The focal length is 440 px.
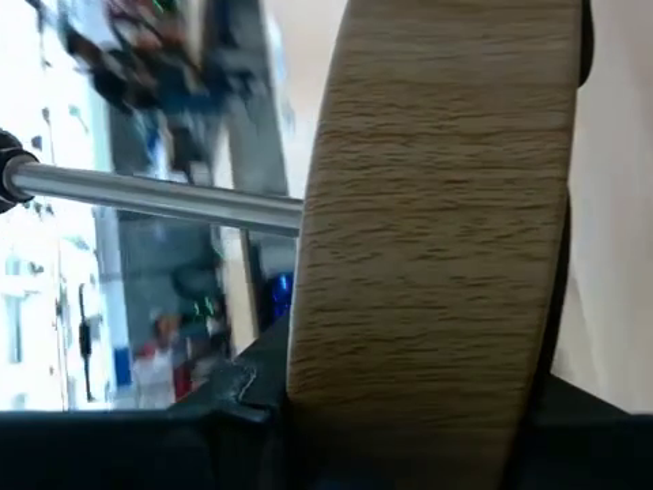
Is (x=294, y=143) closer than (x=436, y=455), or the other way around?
(x=436, y=455)

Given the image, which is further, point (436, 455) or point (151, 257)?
point (151, 257)

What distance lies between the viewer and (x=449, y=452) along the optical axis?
0.061 meters

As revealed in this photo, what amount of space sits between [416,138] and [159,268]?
13.147 feet

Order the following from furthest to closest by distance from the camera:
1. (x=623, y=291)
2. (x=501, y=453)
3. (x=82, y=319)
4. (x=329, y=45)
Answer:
(x=82, y=319) → (x=329, y=45) → (x=623, y=291) → (x=501, y=453)

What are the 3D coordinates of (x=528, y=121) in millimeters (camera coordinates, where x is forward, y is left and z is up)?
(63, -29, 18)

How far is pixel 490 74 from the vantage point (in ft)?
0.210

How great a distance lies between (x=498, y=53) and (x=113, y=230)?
13.656ft

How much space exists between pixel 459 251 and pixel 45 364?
4279mm

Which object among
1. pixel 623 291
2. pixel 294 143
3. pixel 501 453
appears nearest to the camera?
pixel 501 453

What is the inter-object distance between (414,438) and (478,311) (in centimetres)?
2.0

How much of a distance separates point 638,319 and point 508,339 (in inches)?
15.53

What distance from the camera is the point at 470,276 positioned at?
0.061 meters

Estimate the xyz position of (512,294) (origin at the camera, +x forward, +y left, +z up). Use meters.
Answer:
(0.061, -0.026, -0.007)

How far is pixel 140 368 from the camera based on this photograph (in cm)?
364.5

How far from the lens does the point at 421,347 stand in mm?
61

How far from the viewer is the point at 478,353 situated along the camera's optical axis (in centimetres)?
6.0

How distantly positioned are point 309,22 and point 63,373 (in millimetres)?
3645

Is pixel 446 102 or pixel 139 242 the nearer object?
pixel 446 102

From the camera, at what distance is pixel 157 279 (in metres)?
3.778

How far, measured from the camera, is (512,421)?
60mm

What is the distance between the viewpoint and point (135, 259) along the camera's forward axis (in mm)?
3773

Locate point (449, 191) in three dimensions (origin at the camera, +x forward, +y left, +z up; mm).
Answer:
(62, -18, 8)
